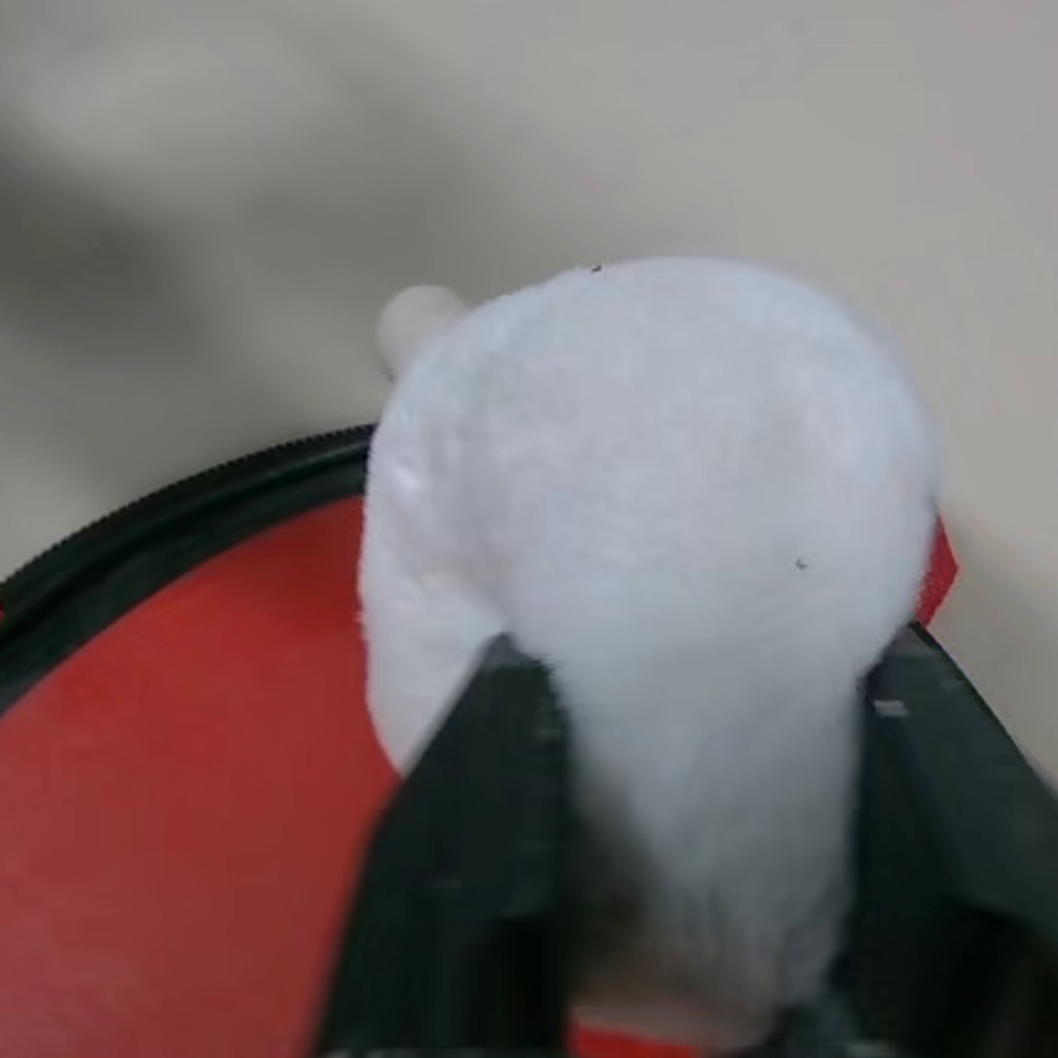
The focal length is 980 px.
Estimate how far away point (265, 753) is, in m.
0.144
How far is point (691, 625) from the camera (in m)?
0.071
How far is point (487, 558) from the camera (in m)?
0.086
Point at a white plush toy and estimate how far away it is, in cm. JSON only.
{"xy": [654, 469], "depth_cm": 7.6}
